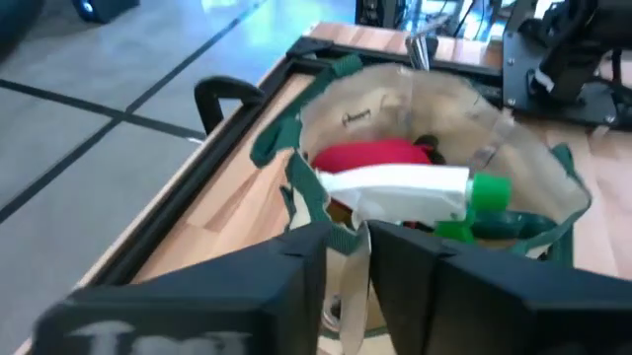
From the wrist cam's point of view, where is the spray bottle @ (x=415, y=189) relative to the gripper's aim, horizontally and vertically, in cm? right by 3.3 / up by 0.3
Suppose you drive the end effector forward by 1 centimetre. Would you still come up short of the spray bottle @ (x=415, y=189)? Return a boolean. true
